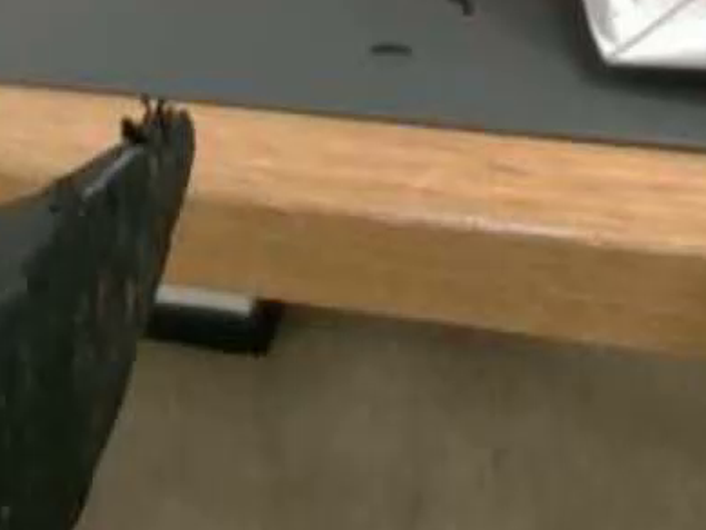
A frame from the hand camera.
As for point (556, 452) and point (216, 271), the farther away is point (556, 452).
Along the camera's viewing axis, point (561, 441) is 1115 mm out.
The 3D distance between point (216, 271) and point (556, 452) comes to 944 mm.
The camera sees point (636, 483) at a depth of 1069 mm.
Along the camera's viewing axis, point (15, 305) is 90 mm out.
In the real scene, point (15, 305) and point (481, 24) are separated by 170 mm, point to point.
